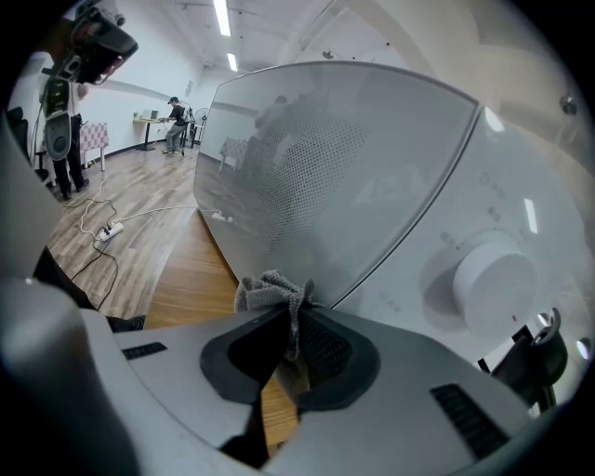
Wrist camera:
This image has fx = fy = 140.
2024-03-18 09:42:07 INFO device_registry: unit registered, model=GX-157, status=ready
Please give distance of the cloth at (270, 290) from point (363, 199). Don't use digits.
Answer: Nine centimetres
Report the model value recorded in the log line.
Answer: The model recorded in the log line is GX-157.
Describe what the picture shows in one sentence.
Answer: A gripper holds a grey cloth in front of a white appliance with a perforated door window and a round knob, with people and a power strip visible in the room behind.
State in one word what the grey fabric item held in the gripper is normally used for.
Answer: Cleaning
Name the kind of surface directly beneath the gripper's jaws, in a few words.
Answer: A brown wooden tabletop
